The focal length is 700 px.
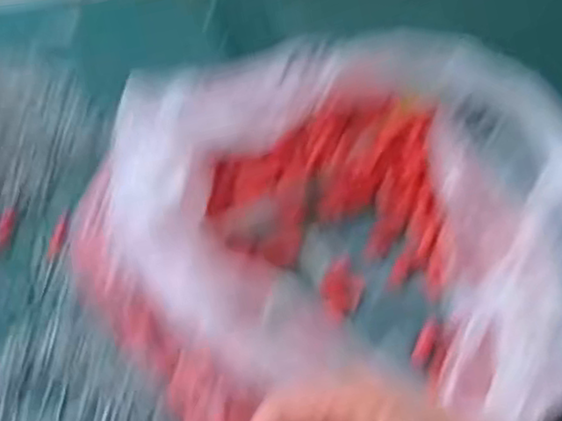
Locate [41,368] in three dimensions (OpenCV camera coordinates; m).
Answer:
(-0.173, 0.114, 0.487)

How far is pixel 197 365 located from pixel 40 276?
15.1 centimetres

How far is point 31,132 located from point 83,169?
61 mm

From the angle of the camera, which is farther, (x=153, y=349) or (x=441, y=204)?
(x=441, y=204)

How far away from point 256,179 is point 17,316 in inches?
8.54

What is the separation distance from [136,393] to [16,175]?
0.720ft

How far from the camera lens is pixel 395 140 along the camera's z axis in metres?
0.603

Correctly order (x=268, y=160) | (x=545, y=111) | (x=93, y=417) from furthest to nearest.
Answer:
1. (x=268, y=160)
2. (x=545, y=111)
3. (x=93, y=417)

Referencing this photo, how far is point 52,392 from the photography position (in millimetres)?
478

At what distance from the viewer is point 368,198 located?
1.915 ft

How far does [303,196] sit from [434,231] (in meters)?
0.104

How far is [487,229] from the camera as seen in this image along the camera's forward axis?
1.774 ft

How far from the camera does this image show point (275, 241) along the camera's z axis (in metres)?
0.557

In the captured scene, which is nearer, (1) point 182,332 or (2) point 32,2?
(1) point 182,332

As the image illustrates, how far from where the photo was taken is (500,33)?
26.63 inches

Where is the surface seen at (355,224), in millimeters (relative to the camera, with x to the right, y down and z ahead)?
(57, 12, 573)

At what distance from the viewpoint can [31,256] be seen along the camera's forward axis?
537 mm

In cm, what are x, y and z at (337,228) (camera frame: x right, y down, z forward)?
(4.3, 1.5, 57.1)

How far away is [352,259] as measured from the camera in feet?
1.837

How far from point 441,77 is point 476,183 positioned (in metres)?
0.117

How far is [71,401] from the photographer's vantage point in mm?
476

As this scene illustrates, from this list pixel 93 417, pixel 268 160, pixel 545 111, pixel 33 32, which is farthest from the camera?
pixel 33 32

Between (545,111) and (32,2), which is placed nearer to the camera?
(545,111)
